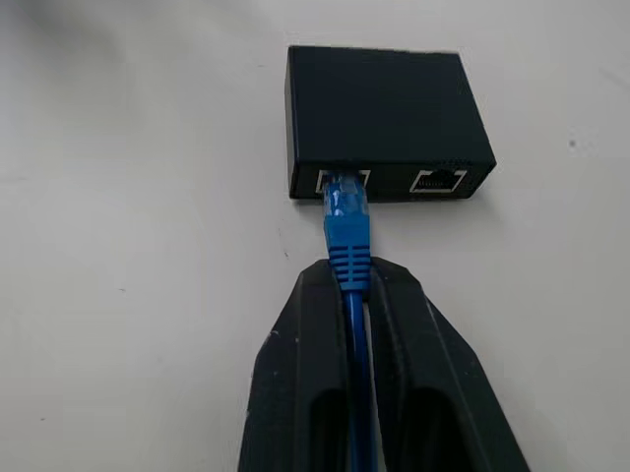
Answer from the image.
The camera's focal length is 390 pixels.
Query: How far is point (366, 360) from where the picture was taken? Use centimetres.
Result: About 8.6 centimetres.
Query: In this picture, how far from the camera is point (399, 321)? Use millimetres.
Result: About 68 millimetres.
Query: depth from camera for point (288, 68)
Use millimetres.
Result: About 118 millimetres.
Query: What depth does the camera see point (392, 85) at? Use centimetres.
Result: About 11.1 centimetres.
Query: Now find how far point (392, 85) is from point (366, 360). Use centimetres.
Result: About 7.6 centimetres.
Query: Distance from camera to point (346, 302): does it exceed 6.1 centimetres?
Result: Yes.
